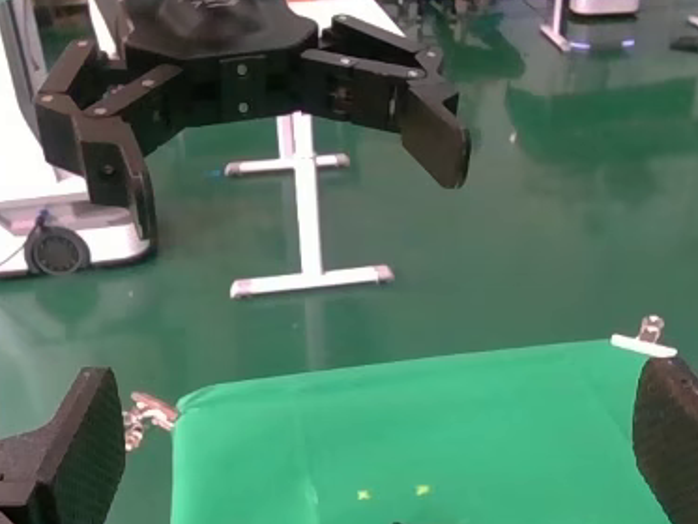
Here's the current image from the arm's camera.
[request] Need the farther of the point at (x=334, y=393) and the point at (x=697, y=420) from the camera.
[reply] The point at (x=334, y=393)
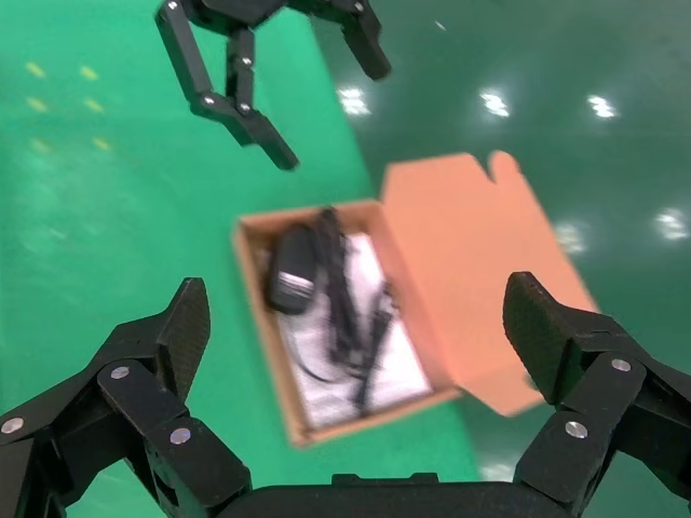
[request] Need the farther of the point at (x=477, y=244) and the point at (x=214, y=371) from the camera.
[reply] The point at (x=477, y=244)
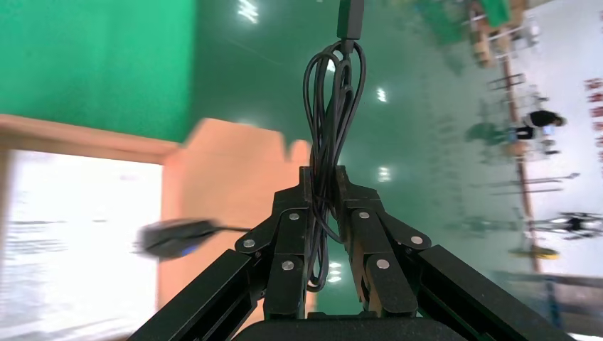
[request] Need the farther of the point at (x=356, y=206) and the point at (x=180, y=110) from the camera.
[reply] The point at (x=180, y=110)
